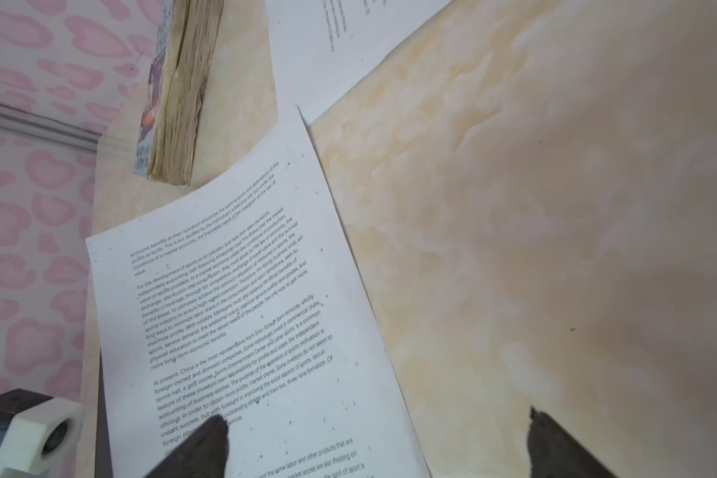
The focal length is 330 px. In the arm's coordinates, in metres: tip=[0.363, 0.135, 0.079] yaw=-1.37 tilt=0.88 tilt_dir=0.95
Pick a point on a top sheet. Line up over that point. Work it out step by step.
Top sheet: at (255, 332)
Going straight down, the gripper lands at: (469, 383)
Gap right in the picture ≈ -0.165 m
Gap up in the picture ≈ 0.011 m
Picture right, in the arm's axes = (cos(yaw), sin(yaw)) = (cos(-1.37), sin(-1.37)) = (0.199, -0.980)
Picture up, in the arm's axes = (-sin(yaw), cos(yaw)) = (0.980, 0.199)
Move = gap right × picture right + gap up × picture up = -0.165 × (0.199, -0.980) + 0.011 × (0.980, 0.199) = (-0.022, 0.164) m
New position = tip + move = (0.363, 0.135) + (-0.022, 0.164) = (0.341, 0.299) m
Length of the move = √((-0.022)² + 0.164²) = 0.165 m
Lined up before the move (within 0.02 m)? 0.165 ≥ 0.02, so no
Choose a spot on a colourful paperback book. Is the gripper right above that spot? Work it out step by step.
Colourful paperback book: at (179, 80)
Going straight down, the gripper lands at: (469, 383)
Gap right in the picture ≈ -0.278 m
Gap up in the picture ≈ 0.236 m
Picture right, in the arm's axes = (cos(yaw), sin(yaw)) = (cos(-1.37), sin(-1.37)) = (0.199, -0.980)
Picture up, in the arm's axes = (-sin(yaw), cos(yaw)) = (0.980, 0.199)
Move = gap right × picture right + gap up × picture up = -0.278 × (0.199, -0.980) + 0.236 × (0.980, 0.199) = (0.176, 0.319) m
New position = tip + move = (0.363, 0.135) + (0.176, 0.319) = (0.539, 0.454) m
Length of the move = √(0.176² + 0.319²) = 0.364 m
Lined up (within 0.02 m)? 0.364 ≥ 0.02, so no
